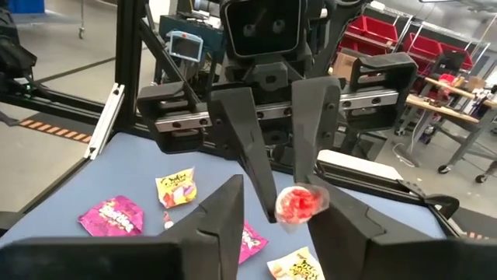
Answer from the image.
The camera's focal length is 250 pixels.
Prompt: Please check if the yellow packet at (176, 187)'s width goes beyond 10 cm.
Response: no

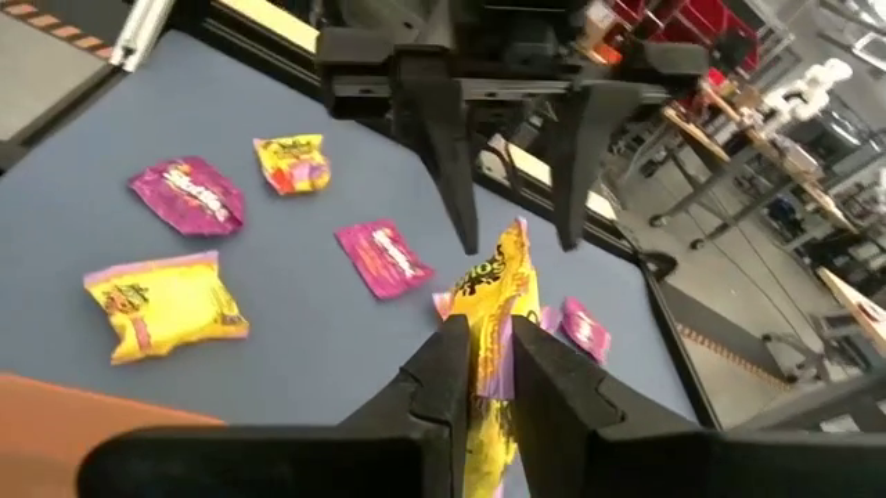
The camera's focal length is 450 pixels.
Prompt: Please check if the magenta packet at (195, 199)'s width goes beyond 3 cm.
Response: yes

